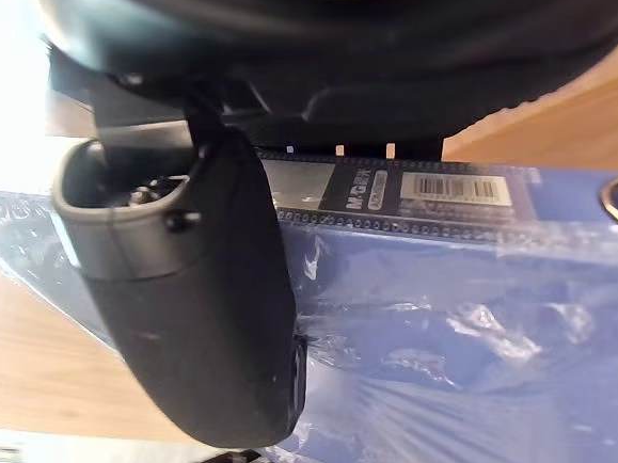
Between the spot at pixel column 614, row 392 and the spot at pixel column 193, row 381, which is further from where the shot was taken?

the spot at pixel column 614, row 392

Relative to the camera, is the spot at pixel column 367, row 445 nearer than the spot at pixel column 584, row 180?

no

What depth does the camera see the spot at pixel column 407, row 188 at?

~0.08 meters

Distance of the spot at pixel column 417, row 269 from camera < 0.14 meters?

yes

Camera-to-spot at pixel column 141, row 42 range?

~0.04 meters

